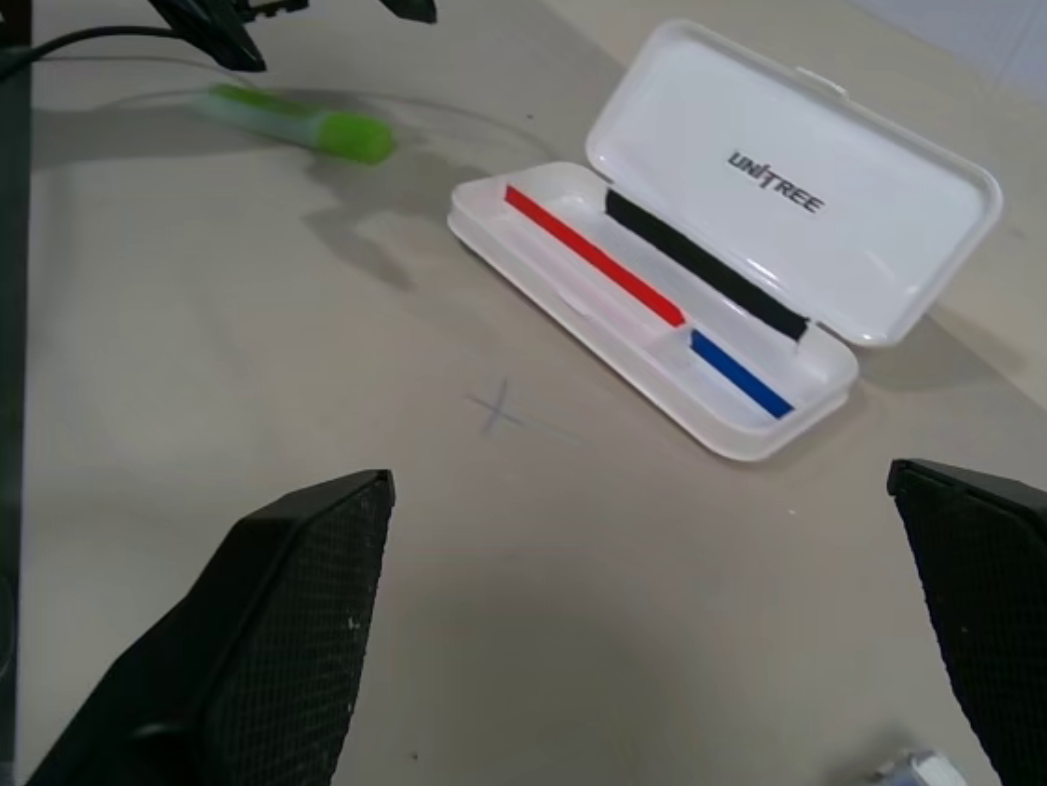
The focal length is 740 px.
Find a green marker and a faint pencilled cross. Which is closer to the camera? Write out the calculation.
Green marker: pixel (345, 135), depth ≈ 40.7 cm
Faint pencilled cross: pixel (498, 410), depth ≈ 28.8 cm
Depths: 28.8 < 40.7
Answer: faint pencilled cross
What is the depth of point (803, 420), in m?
0.294
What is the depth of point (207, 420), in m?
0.263
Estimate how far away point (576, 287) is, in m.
0.349
